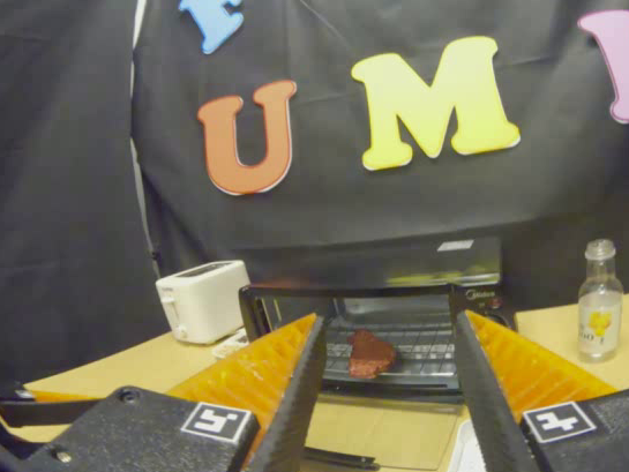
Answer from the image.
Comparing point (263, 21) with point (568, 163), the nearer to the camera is point (568, 163).
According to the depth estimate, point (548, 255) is 0.684 meters from the camera.
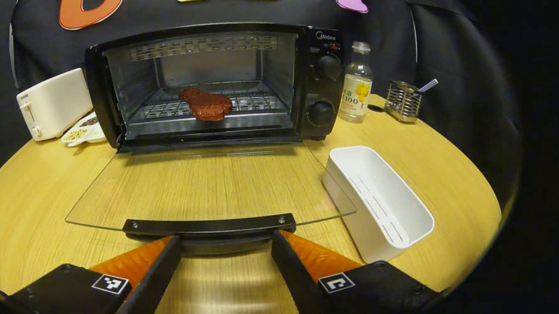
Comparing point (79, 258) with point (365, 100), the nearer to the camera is point (79, 258).
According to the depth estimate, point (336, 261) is 0.103 meters from the camera.
